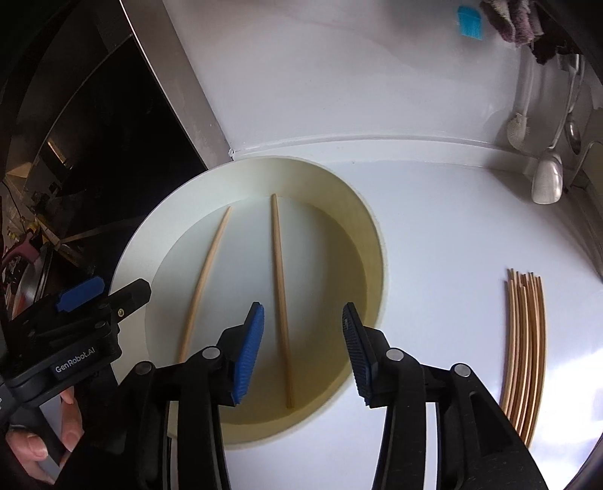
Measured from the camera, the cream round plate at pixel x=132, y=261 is 9 in away.
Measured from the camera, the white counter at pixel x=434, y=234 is 9 in away.
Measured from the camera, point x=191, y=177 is 12 in away.
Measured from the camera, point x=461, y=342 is 7 in away.
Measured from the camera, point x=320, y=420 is 7 in away.
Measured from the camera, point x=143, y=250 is 10 in away.
